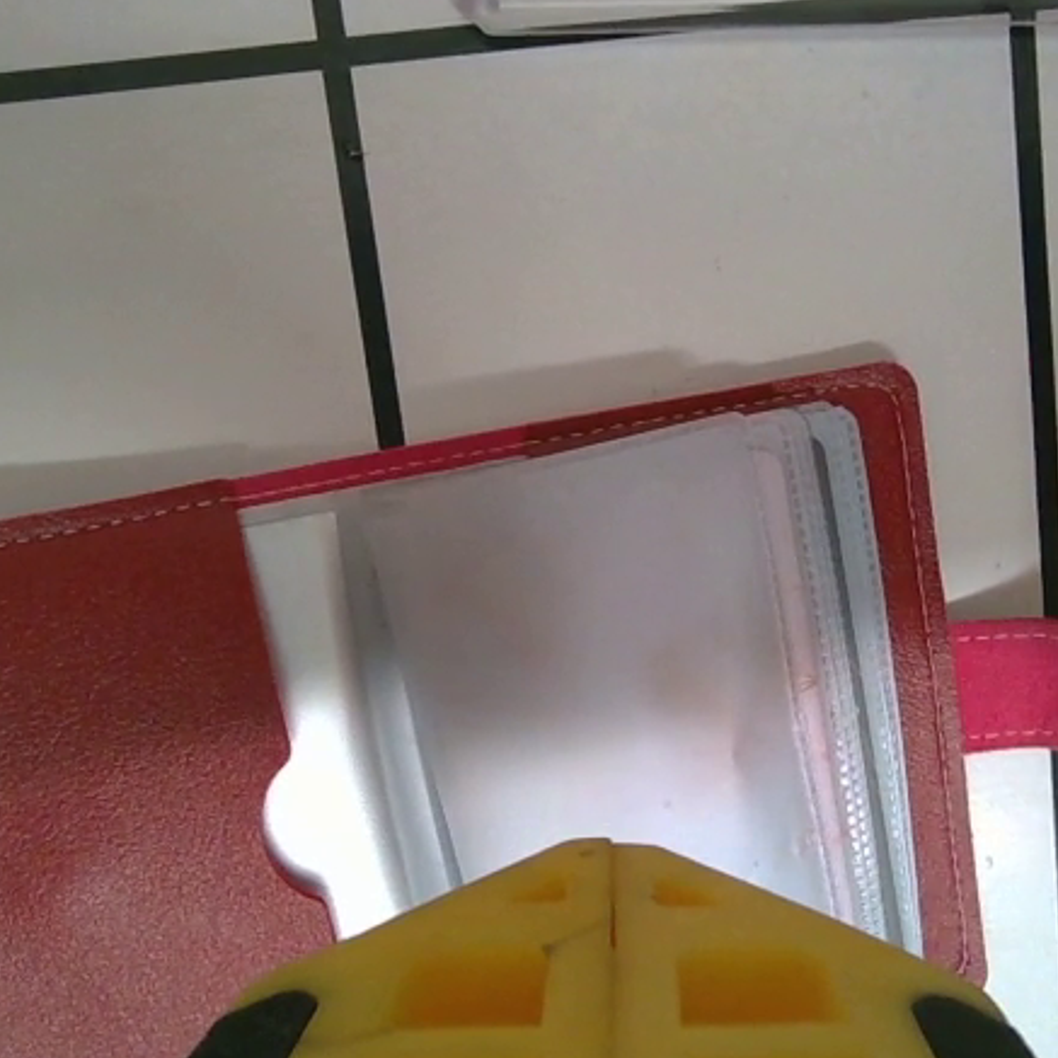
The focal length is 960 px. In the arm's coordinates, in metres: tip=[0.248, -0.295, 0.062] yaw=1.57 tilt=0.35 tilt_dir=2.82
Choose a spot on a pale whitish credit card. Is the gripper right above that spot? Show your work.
Pale whitish credit card: at (575, 659)
Where the gripper would land: (568, 739)
Offset right in the picture ≈ 0.001 m
Offset up in the picture ≈ 0.012 m
Picture right, in the arm's axes = (cos(yaw), sin(yaw)) = (cos(1.57), sin(1.57)) = (0.001, 1.000)
Picture up, in the arm's axes = (-sin(yaw), cos(yaw)) = (-1.000, 0.001)
Move = offset right * picture right + offset up * picture up = 0.001 * (0.001, 1.000) + 0.012 * (-1.000, 0.001) = (-0.012, 0.001) m
New position = tip + move = (0.248, -0.295) + (-0.012, 0.001) = (0.236, -0.294) m
Length of the move = sqrt((-0.012)^2 + 0.001^2) = 0.012 m
Lined up (within 0.02 m)? 0.012 < 0.02, so yes
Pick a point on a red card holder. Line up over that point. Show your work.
Red card holder: at (42, 754)
Where the gripper would land: (568, 739)
Offset right in the picture ≈ -0.073 m
Offset up in the picture ≈ 0.001 m
Picture right, in the arm's axes = (cos(yaw), sin(yaw)) = (cos(1.57), sin(1.57)) = (0.001, 1.000)
Picture up, in the arm's axes = (-sin(yaw), cos(yaw)) = (-1.000, 0.001)
Move = offset right * picture right + offset up * picture up = -0.073 * (0.001, 1.000) + 0.001 * (-1.000, 0.001) = (-0.001, -0.073) m
New position = tip + move = (0.248, -0.295) + (-0.001, -0.073) = (0.247, -0.368) m
Length of the move = sqrt((-0.001)^2 + (-0.073)^2) = 0.073 m
Lined up before the move (within 0.02 m)? 0.073 >= 0.02, so no
